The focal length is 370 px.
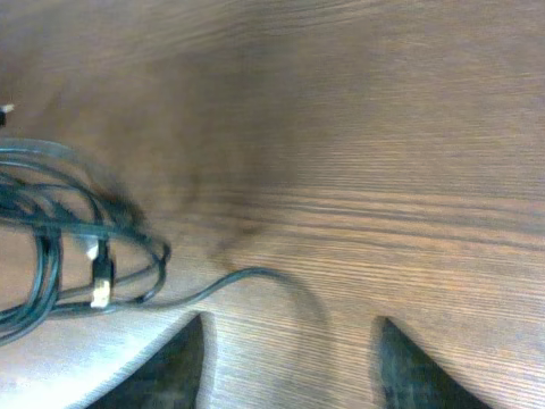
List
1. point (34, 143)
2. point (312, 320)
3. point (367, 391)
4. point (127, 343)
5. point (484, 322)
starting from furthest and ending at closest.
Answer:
point (34, 143) → point (127, 343) → point (312, 320) → point (367, 391) → point (484, 322)

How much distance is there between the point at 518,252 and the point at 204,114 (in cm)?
26.7

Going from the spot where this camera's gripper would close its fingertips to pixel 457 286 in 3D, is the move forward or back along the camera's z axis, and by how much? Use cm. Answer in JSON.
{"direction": "forward", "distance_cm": 12.7}

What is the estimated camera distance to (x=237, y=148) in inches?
12.39

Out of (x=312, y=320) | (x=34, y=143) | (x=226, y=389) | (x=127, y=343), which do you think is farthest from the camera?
(x=34, y=143)

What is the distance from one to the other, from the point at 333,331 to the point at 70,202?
318 mm

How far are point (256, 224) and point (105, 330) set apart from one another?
193 millimetres

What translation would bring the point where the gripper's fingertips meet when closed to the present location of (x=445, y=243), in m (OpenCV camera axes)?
(0.105, -0.010, 0.133)

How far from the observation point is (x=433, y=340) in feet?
0.737

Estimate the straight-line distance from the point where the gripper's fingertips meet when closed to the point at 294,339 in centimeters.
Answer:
18.5

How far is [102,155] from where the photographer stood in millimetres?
397

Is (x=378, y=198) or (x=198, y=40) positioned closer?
(x=378, y=198)

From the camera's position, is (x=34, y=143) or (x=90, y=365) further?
(x=34, y=143)

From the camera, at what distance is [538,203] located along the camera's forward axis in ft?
0.676

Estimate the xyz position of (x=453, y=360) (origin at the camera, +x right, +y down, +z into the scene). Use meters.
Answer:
(0.111, 0.095, 0.218)

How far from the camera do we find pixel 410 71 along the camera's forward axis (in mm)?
253

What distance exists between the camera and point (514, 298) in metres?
0.206

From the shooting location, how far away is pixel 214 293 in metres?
0.307

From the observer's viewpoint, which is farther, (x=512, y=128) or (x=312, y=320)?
(x=312, y=320)

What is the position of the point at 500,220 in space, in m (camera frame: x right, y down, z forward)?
(0.138, 0.010, 0.215)

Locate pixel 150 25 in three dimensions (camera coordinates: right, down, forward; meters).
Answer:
(-0.127, -0.186, 0.389)

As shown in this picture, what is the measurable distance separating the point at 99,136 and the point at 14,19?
0.910ft

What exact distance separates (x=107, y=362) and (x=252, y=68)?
0.303m

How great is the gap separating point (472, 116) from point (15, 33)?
1.923 ft

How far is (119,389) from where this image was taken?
2.45 inches

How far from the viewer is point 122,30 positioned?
0.410 metres

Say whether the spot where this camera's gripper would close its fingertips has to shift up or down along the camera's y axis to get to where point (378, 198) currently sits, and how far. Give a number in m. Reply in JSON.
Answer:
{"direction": "up", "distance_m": 0.039}
